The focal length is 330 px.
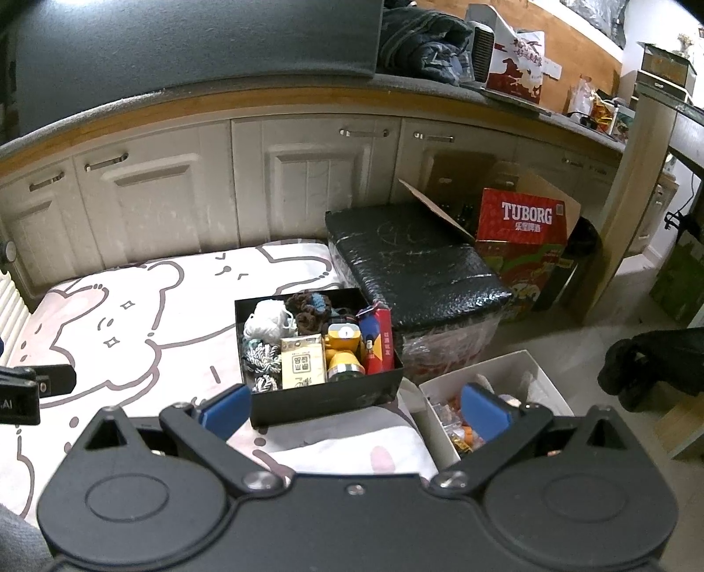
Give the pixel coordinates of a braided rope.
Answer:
[262, 359]

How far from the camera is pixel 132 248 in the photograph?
0.600m

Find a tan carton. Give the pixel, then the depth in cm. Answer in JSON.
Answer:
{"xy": [302, 362], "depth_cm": 39.0}

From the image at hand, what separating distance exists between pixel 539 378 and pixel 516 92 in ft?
3.275

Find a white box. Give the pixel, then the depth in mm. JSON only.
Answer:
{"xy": [537, 374], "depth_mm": 569}

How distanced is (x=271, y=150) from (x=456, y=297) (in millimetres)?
446

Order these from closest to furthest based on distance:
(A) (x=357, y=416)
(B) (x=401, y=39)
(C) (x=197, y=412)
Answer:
(C) (x=197, y=412), (A) (x=357, y=416), (B) (x=401, y=39)

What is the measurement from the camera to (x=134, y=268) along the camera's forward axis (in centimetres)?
60.3

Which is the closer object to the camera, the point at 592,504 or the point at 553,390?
the point at 592,504

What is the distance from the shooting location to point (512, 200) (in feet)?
1.977

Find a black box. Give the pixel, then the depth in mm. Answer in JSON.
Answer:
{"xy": [326, 398], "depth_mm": 380}

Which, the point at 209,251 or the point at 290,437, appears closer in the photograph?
the point at 290,437

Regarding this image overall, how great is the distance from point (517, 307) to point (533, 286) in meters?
0.077

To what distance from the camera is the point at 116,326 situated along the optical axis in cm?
47.7

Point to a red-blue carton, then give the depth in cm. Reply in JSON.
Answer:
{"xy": [377, 337], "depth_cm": 42.0}

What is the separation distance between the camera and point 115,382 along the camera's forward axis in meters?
0.389

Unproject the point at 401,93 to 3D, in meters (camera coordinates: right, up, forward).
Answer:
(0.083, 0.413, 0.540)

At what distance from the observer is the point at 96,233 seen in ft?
1.773

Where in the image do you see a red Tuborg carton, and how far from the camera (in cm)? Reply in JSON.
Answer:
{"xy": [524, 233], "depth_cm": 62.9}

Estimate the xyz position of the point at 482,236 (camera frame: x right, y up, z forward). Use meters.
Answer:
(0.243, 0.136, 0.606)

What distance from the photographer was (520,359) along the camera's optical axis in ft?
1.968

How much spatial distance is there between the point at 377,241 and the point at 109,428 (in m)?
0.564

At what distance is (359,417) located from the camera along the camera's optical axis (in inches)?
16.01
